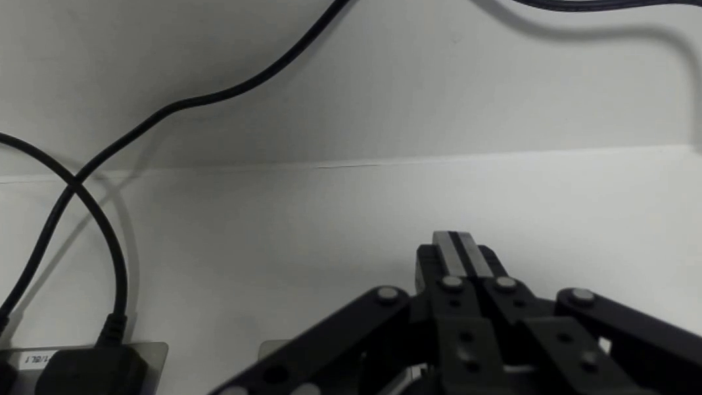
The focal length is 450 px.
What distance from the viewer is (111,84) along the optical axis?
0.342 m

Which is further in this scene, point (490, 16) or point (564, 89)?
point (564, 89)

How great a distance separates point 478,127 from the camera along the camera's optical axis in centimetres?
37.1

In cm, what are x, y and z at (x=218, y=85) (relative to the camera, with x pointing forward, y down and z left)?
(34.3, -8.4, 9.9)

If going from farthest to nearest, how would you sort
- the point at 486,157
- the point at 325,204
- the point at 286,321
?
the point at 486,157 → the point at 325,204 → the point at 286,321

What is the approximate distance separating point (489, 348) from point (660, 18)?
0.322 metres

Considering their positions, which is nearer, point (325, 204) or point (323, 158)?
point (325, 204)

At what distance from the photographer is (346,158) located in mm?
396

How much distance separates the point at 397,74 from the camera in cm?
33.6

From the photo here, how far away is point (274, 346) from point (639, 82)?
331 millimetres

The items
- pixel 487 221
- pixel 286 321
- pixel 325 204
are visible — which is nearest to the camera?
pixel 286 321

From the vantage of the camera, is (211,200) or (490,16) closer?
(490,16)

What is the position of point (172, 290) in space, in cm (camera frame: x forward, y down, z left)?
(32.0, 6.6, 12.5)

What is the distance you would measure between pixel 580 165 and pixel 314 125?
227 mm

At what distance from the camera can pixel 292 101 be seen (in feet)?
1.161

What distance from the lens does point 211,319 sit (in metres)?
0.302

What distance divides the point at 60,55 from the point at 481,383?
361 millimetres

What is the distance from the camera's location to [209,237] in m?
0.350

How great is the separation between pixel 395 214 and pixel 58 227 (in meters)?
0.270

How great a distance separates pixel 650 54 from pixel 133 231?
0.414 meters

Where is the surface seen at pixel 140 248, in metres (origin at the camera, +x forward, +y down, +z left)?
(0.349, 0.039, 0.161)

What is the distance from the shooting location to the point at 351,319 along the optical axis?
10.9 centimetres

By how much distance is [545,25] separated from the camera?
12.21 inches
